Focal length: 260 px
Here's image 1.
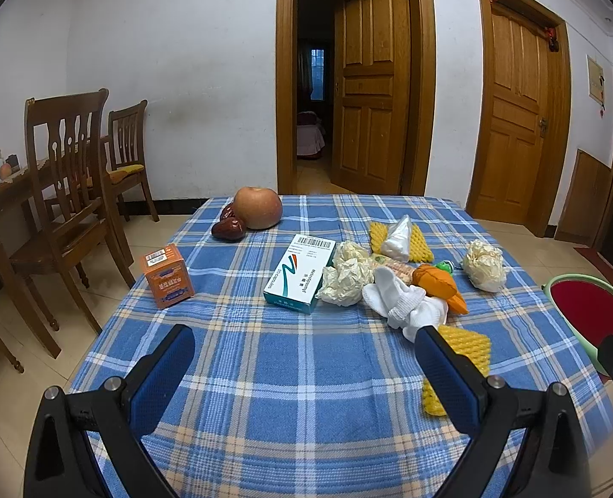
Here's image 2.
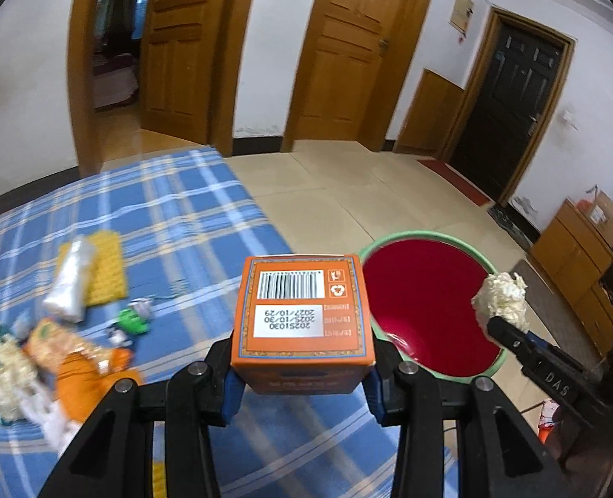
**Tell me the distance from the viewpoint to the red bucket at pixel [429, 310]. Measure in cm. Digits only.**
44.3

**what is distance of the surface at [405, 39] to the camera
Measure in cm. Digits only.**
146.5

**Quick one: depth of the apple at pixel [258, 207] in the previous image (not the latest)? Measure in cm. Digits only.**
37.3

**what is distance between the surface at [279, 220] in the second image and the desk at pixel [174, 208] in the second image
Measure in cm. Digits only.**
92.7

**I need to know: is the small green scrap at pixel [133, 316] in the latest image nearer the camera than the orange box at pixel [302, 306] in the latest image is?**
no

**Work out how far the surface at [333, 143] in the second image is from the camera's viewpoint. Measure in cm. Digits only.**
206.6

